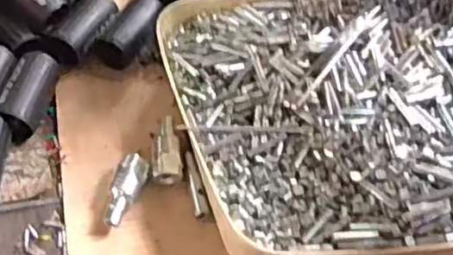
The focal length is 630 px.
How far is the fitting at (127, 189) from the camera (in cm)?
42.9
